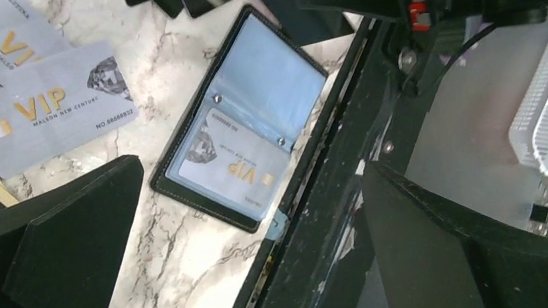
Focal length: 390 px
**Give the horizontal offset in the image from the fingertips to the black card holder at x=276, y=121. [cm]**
1.6 cm right

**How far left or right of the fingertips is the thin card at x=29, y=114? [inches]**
5.1 in left

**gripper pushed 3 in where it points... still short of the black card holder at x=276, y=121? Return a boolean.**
True

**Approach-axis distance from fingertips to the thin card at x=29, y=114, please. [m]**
0.065 m

